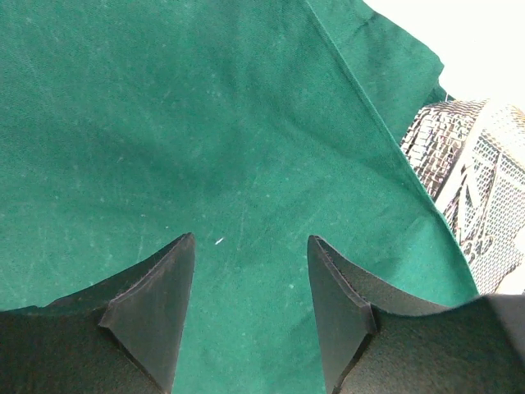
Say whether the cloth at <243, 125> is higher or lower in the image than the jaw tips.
Higher
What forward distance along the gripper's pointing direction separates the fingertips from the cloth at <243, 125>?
About 8.8 cm
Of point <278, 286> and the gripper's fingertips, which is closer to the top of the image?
The gripper's fingertips
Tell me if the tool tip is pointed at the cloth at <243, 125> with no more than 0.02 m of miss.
Yes
